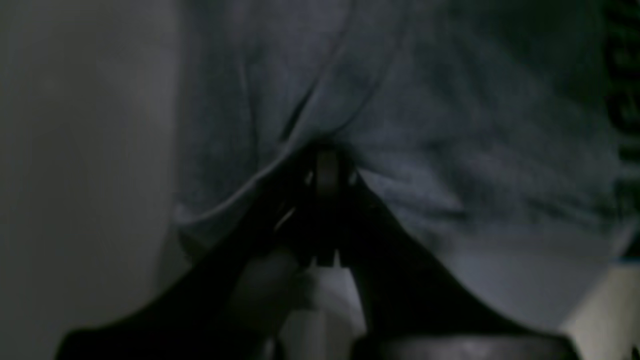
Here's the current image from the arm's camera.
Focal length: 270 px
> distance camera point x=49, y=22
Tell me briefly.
3.6 inches from the camera.
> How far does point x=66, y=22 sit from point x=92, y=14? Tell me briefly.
Looks like 0.3 inches.
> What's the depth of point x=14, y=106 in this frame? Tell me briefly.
Approximately 3.7 inches.
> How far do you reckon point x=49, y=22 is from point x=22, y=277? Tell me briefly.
About 3.6 inches, straight-line.
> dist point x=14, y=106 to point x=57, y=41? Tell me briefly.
Approximately 1.1 inches.
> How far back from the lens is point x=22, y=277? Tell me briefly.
The camera is 3.8 inches from point x=22, y=277.
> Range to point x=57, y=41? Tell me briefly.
Roughly 3.7 inches from the viewpoint.
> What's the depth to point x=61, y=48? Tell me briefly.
It's roughly 3.7 inches from the lens.
